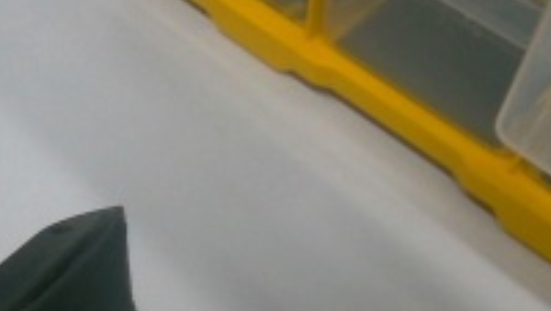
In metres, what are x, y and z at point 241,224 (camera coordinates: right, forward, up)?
(-0.015, 0.273, -0.032)

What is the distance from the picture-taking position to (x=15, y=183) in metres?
0.284

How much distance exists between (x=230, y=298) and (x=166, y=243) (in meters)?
0.039

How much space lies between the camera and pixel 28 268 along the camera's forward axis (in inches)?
2.96

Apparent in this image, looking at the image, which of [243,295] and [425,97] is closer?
[243,295]

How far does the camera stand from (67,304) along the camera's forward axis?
0.074 m

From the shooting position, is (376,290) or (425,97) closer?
(376,290)

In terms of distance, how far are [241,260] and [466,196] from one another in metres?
0.113

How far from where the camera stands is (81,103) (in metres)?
0.316

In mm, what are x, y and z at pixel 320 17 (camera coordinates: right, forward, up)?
(23, 301, 67)

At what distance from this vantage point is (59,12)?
1.176 feet

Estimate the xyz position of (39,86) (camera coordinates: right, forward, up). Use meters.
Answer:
(-0.121, 0.322, 0.035)

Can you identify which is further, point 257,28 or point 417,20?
point 257,28

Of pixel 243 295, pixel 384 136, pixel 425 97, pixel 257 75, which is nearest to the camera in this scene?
pixel 243 295

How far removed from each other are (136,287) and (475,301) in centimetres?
14.5

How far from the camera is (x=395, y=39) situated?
273mm

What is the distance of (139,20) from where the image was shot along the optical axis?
35.6cm

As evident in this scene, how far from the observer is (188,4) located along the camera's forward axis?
0.366m

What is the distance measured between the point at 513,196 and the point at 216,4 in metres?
0.188

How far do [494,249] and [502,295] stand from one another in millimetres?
23

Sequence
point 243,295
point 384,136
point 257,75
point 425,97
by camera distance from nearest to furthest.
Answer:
1. point 243,295
2. point 425,97
3. point 384,136
4. point 257,75

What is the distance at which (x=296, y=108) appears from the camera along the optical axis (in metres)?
0.317

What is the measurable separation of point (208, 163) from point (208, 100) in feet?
0.136
